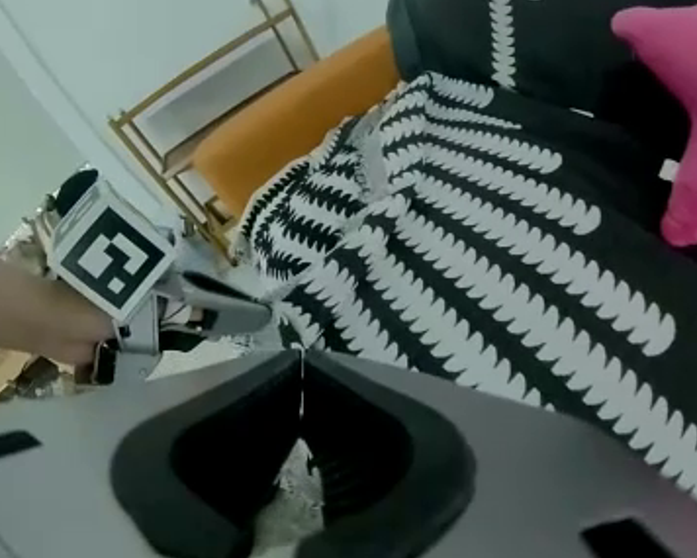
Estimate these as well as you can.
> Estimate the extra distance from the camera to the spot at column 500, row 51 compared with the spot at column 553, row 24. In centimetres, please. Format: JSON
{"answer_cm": 10.2}
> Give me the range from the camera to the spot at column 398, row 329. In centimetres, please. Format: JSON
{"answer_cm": 32.0}
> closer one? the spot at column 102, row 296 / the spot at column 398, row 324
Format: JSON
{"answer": "spot at column 102, row 296"}
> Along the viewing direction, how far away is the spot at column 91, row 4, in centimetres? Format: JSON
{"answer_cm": 50.7}
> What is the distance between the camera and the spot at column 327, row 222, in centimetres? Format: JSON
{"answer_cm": 43.3}
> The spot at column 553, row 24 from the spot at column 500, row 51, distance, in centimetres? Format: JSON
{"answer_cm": 11.5}
